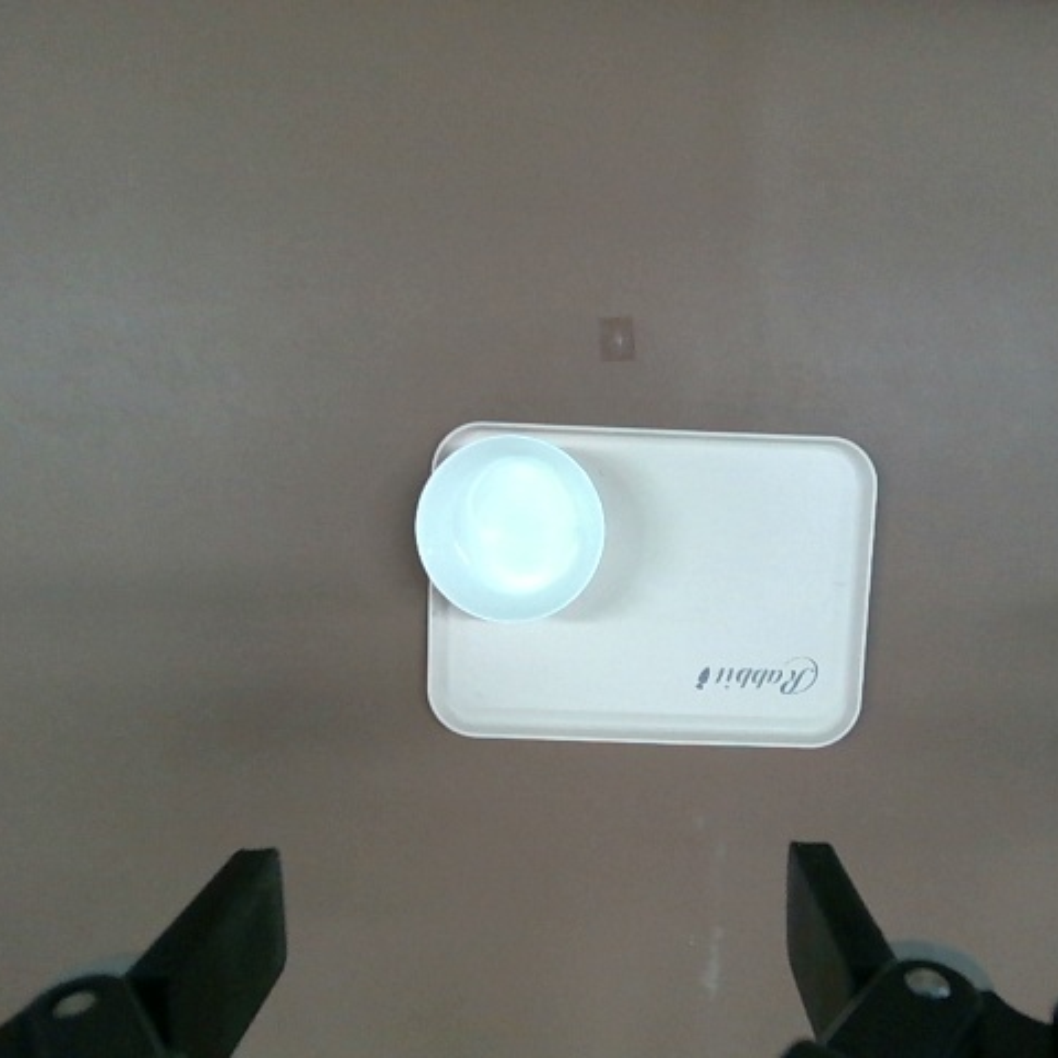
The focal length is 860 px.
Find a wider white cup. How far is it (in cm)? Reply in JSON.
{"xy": [510, 519], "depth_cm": 57.4}
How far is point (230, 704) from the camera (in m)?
0.602
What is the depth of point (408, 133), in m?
0.568
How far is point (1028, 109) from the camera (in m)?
0.574
